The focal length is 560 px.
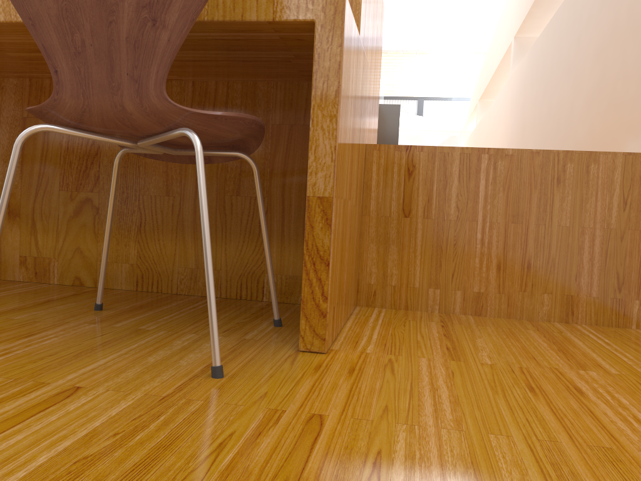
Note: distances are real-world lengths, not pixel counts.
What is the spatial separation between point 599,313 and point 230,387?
38.6 inches

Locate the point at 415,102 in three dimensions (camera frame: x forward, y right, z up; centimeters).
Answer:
(846, 145, 210)

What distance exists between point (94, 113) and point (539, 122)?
2.45 meters

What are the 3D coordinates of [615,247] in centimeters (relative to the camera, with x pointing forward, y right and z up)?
(132, 70, -2)

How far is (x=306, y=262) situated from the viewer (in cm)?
94

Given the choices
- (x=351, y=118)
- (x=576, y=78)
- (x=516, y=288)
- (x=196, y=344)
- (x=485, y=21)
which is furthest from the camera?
(x=485, y=21)

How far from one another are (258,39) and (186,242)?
61cm

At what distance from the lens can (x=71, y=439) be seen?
568 mm

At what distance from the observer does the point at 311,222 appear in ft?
3.08

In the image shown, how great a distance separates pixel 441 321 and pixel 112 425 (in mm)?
848

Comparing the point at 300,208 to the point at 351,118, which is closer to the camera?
the point at 351,118

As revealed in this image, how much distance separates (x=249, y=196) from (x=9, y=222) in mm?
698

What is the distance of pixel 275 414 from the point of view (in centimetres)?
66

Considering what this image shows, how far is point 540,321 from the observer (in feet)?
4.44

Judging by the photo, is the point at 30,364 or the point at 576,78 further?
the point at 576,78

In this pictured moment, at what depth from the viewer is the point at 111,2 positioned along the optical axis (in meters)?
0.80

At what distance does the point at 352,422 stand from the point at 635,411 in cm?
39

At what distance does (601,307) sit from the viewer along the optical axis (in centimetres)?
133

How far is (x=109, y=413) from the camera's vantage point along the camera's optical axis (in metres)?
0.64

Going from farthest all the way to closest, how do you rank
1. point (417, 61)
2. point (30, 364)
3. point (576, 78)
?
point (417, 61)
point (576, 78)
point (30, 364)

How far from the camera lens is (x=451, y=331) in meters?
1.18

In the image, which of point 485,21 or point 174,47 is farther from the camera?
point 485,21

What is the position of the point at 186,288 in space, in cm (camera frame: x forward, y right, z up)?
(146, -35, -13)
